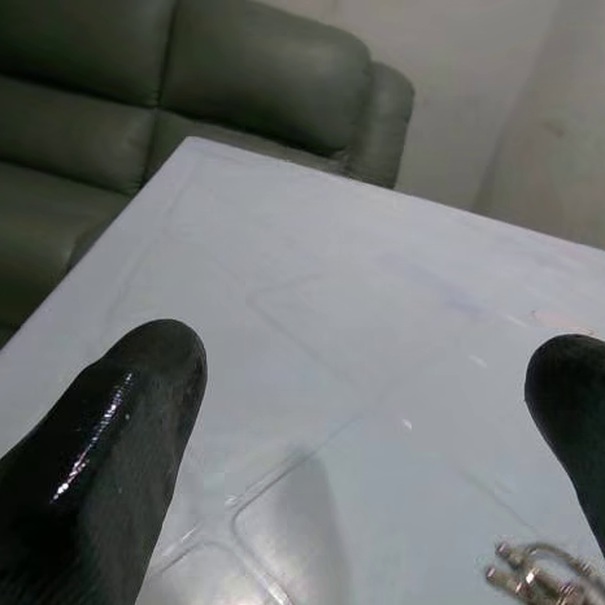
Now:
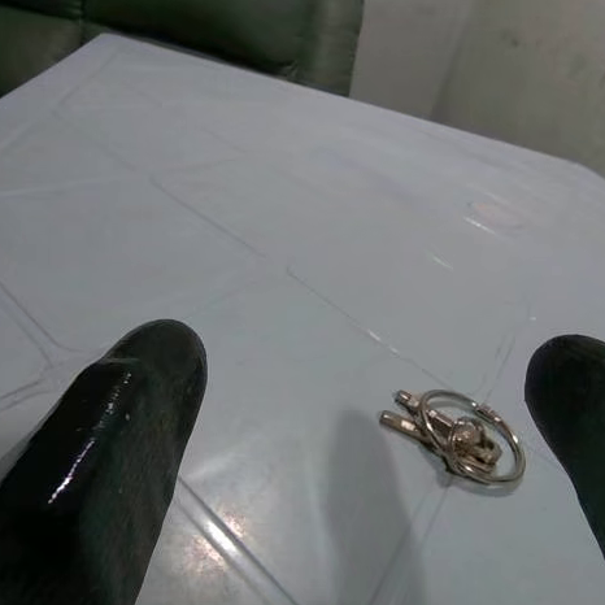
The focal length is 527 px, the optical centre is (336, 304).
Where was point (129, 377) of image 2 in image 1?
on the gripper
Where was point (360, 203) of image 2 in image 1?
[433, 319]
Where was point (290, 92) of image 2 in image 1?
[354, 191]
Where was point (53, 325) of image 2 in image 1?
[198, 472]
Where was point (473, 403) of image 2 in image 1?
[569, 557]
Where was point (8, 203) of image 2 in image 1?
hidden
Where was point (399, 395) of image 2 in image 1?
[500, 547]
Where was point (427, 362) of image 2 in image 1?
[520, 508]
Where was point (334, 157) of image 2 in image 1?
[403, 266]
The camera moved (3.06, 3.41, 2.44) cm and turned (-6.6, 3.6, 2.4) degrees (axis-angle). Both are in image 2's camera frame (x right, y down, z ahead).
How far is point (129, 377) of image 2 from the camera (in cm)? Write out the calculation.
Match in image 1: it moves with the camera, so can't triangulate
Depth by eye: about 7.3 cm
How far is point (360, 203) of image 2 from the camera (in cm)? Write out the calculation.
Match in image 1: (433, 319)
Lens distortion: small
Corrected for the turn = (433, 319) rotated by (6.6, -3.6, -2.4) degrees = (399, 255)
Disparity in y = 255 - 203 = 52 px
Pixels from centre = 255 - 304 = -49 px
Depth = (focal length * move down - pixels from centre * move ahead) / disparity = (527 * 3.41 - (-49) * 2.44) / 52 = (1797.07 - (-119.56)) / 52 = 1916.63 / 52 = 36.9 cm
